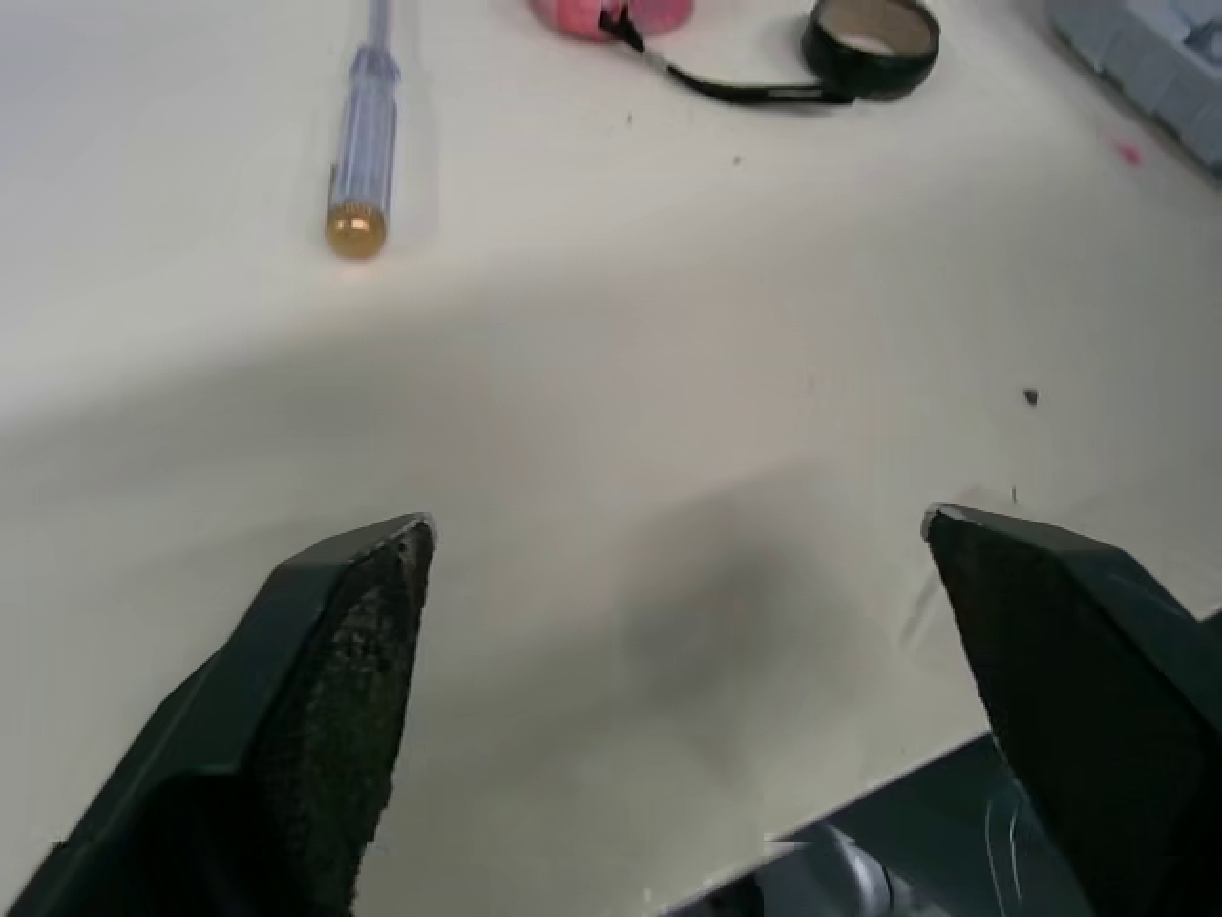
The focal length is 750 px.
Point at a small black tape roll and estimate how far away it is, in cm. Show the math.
Position in the image: (871, 48)
Endpoints: (802, 49), (938, 49)
Span in pixels = 938 - 802 = 136 px
Actual span ~ 3.8 cm
Depth = focal length * actual span / span in pixels = 750 * 3.8 / 136 = 21.0 cm
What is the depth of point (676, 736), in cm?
12.2
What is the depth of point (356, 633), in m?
0.07
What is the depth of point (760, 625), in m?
0.13
